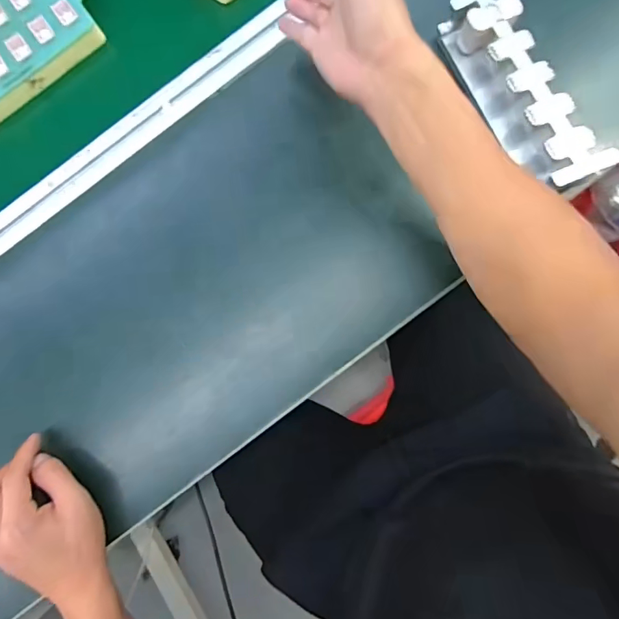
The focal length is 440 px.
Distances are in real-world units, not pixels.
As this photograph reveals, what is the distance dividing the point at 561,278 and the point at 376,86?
0.588ft

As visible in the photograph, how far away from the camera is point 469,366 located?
515 mm

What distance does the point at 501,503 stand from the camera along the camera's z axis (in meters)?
0.344

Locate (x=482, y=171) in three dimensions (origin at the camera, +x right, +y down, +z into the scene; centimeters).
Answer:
(11.8, -9.7, 31.0)

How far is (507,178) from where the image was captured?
1.008 feet

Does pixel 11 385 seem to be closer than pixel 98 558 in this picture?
No

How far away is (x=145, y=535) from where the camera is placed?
38.01 inches

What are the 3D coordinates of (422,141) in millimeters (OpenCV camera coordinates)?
(79, -122, 312)

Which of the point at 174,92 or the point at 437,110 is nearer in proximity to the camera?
the point at 437,110

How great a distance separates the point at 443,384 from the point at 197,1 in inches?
20.25

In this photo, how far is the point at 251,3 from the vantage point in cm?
46.2

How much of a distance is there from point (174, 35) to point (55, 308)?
0.340 meters

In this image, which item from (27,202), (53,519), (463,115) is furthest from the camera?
(27,202)

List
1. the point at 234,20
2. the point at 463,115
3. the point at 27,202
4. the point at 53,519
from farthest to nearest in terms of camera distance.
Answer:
the point at 234,20 → the point at 27,202 → the point at 53,519 → the point at 463,115

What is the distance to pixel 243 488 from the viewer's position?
0.592 meters

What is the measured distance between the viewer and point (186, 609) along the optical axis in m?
0.979

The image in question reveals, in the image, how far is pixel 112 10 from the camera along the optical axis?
1.445ft

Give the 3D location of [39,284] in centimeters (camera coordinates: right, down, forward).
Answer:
(-28.6, -2.7, 43.5)

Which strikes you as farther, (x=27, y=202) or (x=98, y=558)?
(x=27, y=202)

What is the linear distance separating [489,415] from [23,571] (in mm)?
454

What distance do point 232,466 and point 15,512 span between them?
0.301 metres

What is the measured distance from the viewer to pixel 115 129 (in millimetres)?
428

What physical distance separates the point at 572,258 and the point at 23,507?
0.443 meters
